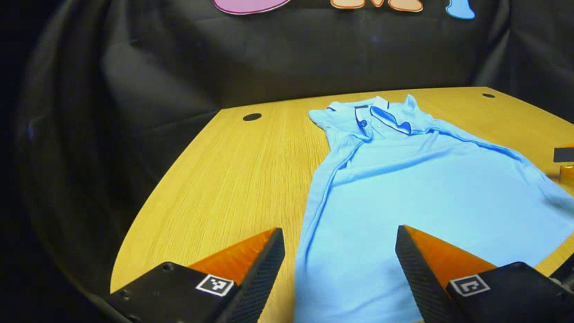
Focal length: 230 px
Estimate how far from the lens the point at (x=438, y=54) is. Give it in inches.
Answer:
About 22.2 in
Range to the point at (x=376, y=88) (inches)?
Answer:
About 25.9 in
Give me the depth of the light blue polo shirt at (x=412, y=198). Give it in inches.
Answer:
About 9.5 in
What's the camera's distance to the wooden table at (x=225, y=177) (inches)?
Answer:
About 14.2 in
Out of the point at (x=491, y=122) and the point at (x=349, y=14), which is closer in?
Answer:
The point at (x=491, y=122)
Can you estimate how far the light blue polo shirt at (x=412, y=198) is from the wooden table at (x=225, y=177) (inches)?
Answer:
About 11.2 in
Distance from camera to the point at (x=411, y=103): does it exceed 8.1 in?
Answer:
Yep
What's the camera depth reading for the point at (x=417, y=244) (inches)?
Answer:
About 4.2 in
